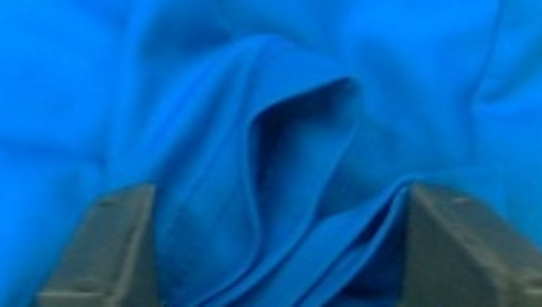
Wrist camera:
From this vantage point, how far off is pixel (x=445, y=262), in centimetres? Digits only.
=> 8.4
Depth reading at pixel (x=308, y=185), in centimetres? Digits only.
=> 10.2
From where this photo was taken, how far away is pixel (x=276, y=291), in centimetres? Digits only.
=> 9.5
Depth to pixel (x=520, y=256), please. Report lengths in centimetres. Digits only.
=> 7.6
